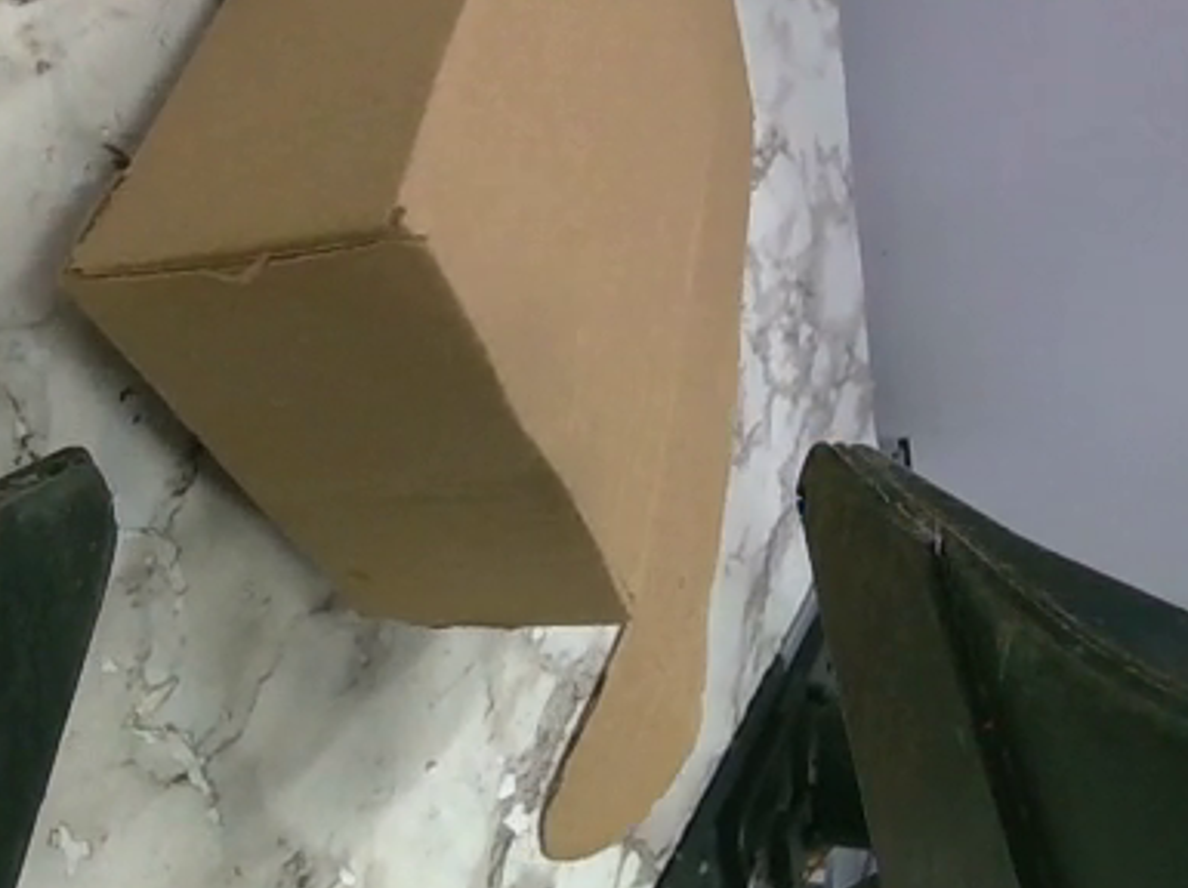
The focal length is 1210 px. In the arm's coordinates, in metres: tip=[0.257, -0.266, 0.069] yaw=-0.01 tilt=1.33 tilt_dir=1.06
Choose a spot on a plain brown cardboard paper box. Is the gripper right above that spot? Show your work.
Plain brown cardboard paper box: pixel (418, 242)
Spot straight below the gripper: (93, 476)
Offset right in the image: about -0.015 m, ignoring height (the point only appears right of the landing spot because of the viewpoint)
Offset up in the image: about 0.026 m
Image right, in the arm's axes = (cos(yaw), sin(yaw)) = (cos(-0.01), sin(-0.01)) = (1.000, -0.010)
Image up, in the arm's axes = (-sin(yaw), cos(yaw)) = (0.010, 1.000)
Move = offset right * image right + offset up * image up = -0.015 * (1.000, -0.010) + 0.026 * (0.010, 1.000) = (-0.015, 0.026) m
Target = tip + move = (0.257, -0.266) + (-0.015, 0.026) = (0.242, -0.240) m
Length of the move = sqrt((-0.015)^2 + 0.026^2) = 0.030 m
Lined up (within 0.02 m)? 0.030 >= 0.02, so no
